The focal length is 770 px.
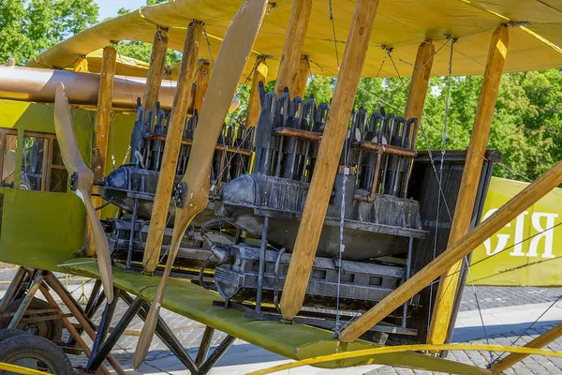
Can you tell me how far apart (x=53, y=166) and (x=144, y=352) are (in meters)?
4.11

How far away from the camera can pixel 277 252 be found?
5.29 m

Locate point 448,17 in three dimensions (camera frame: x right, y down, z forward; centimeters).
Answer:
(136, -139, 627)

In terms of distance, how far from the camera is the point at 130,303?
8.84m

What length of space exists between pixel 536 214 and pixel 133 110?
623 cm

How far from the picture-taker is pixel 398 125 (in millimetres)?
5566

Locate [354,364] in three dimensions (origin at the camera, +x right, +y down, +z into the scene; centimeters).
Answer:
(44, 105, 456)

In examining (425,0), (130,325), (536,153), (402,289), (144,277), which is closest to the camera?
(402,289)

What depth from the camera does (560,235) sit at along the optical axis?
777 centimetres

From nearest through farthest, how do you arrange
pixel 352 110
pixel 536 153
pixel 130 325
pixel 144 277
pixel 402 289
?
pixel 402 289
pixel 352 110
pixel 144 277
pixel 130 325
pixel 536 153

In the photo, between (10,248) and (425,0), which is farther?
(10,248)

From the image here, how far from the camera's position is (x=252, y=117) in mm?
10398

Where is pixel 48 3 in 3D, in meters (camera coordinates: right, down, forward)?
(-8.51, -6.73, 28.09)

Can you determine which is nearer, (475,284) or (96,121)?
(475,284)

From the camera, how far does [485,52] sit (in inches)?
291

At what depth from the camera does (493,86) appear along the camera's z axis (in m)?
5.62

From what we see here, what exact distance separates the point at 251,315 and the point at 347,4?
10.0ft

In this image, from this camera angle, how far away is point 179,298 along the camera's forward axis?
6.42 metres

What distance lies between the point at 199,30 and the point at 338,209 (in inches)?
145

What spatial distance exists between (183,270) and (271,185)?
3395 mm

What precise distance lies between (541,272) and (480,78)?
71.6 ft

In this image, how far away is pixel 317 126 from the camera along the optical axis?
18.0ft

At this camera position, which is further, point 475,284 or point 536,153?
point 536,153
